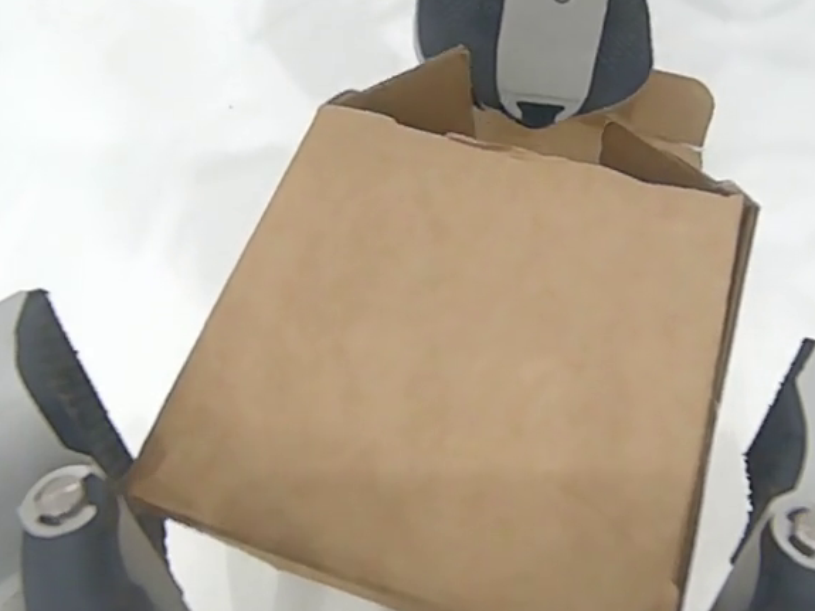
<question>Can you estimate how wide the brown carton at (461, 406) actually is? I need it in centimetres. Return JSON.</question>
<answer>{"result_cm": 7.9}</answer>
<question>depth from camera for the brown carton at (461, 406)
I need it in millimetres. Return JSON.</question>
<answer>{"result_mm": 98}</answer>
